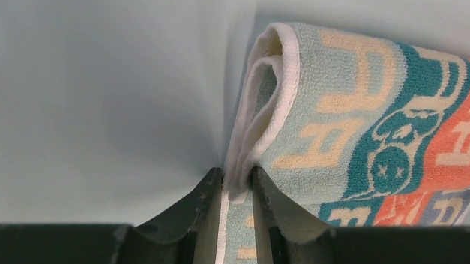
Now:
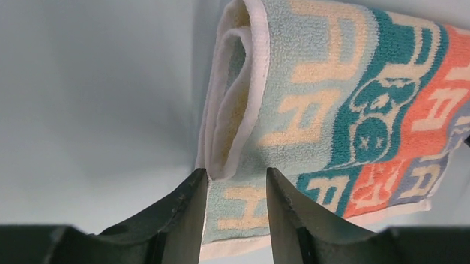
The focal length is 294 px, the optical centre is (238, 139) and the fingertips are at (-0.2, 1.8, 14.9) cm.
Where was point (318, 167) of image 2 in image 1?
[337, 194]
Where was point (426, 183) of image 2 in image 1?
[449, 217]
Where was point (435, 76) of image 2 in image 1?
[460, 108]
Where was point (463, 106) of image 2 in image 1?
out of view
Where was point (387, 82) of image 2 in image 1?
[411, 113]
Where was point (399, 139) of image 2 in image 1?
[421, 171]
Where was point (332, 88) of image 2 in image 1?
[357, 117]
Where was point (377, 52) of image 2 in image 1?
[406, 84]
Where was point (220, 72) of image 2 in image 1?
[248, 99]
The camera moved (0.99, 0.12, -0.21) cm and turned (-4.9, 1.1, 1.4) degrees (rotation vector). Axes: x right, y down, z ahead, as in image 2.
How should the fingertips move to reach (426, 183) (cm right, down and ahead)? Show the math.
Match in image 1: (449, 217)
Lens distortion: small
Corrected for the turn = (449, 217) rotated by (4.9, -1.1, -1.4) degrees = (438, 185)
Parallax in x = 438 - 426 = 12 px
Pixels from centre = 438 - 238 = 200 px
Depth = (focal length · move right - pixels from centre · move ahead) / parallax = (294 · 0.99 - 200 · (-0.21)) / 12 = (291.06 - (-42)) / 12 = 333.06 / 12 = 27.8 cm
Right of the camera ≈ 18.0 cm
Down from the camera ≈ 4.2 cm
Offset = (right, down, depth) - fingertips = (18.0, 4.2, 27.8) - (-0.2, 1.8, 14.9) = (18.2, 2.4, 12.9) cm
Would closing now pinch that exact spot? no
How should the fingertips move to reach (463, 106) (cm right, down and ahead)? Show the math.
Match in image 1: out of view, so can't triangulate
Depth by eye ≈ 21.5 cm
Right of the camera ≈ 16.7 cm
Down from the camera ≈ -2.5 cm
Offset = (right, down, depth) - fingertips = (16.7, -2.5, 21.5) - (-0.2, 1.8, 14.9) = (16.9, -4.3, 6.6) cm
Would closing now pinch that exact spot? no
